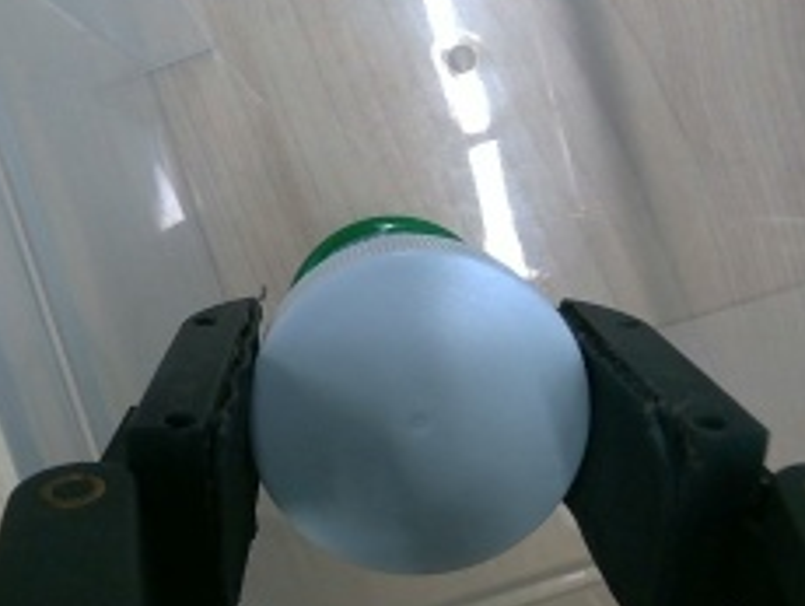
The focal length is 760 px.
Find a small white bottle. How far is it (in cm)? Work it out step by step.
Location: (414, 425)
Opposite edges: (253, 401), (589, 401)
Size in the image = 589 − 253 = 336 px
True size ≈ 3.8 cm
Depth = focal length × true size ÷ size in the image = 760 × 3.8 ÷ 336 = 8.6 cm
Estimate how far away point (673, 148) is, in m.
0.171
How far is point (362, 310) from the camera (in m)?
0.083
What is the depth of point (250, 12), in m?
0.168
